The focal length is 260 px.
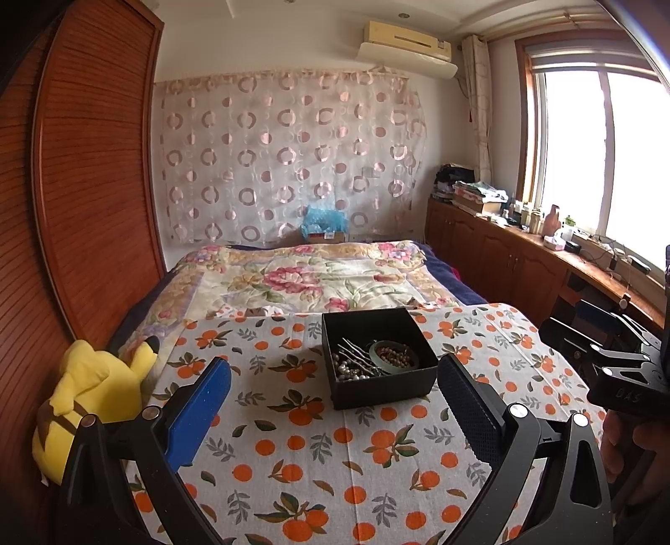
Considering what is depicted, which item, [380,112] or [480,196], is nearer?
[480,196]

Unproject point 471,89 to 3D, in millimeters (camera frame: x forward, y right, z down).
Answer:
(1498, 1185, -1693)

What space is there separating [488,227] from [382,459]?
5.628 ft

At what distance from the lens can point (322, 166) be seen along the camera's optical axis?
1.94 meters

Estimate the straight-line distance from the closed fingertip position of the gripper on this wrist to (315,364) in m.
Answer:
0.23

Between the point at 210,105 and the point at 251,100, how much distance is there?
33.7 centimetres

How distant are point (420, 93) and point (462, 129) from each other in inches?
20.93

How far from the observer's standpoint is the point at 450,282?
3.948ft

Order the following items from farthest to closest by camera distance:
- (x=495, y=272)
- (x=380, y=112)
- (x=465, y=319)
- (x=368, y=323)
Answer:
(x=380, y=112), (x=495, y=272), (x=465, y=319), (x=368, y=323)

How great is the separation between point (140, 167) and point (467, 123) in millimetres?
2561

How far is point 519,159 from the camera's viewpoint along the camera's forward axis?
1.43m

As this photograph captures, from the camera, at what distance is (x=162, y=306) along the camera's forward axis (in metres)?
0.81

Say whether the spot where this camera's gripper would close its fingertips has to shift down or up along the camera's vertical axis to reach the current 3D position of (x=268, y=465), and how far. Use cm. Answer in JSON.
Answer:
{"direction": "down", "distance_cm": 15.1}

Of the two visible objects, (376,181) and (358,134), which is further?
(376,181)

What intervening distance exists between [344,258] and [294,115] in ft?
4.14

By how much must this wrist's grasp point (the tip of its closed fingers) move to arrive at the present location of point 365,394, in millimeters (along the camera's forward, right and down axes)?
(140, 35, 87)

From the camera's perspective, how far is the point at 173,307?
2.705ft

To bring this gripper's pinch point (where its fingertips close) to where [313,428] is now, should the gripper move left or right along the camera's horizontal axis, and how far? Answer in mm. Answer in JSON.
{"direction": "left", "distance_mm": 23}

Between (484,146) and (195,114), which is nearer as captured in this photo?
(195,114)

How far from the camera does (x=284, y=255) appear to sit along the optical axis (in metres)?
1.40

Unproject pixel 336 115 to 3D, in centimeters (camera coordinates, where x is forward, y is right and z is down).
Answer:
(173.6, 1.3, -134.9)

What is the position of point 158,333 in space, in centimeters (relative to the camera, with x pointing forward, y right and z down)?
(66.2, -55.4, 15.0)

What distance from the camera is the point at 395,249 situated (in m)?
1.51

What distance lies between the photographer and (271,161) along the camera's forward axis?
1.83 meters

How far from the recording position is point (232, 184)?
1.84 metres

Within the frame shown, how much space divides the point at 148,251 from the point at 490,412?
133.6 centimetres

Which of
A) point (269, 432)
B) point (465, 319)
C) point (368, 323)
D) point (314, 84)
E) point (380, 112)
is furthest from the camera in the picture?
point (380, 112)
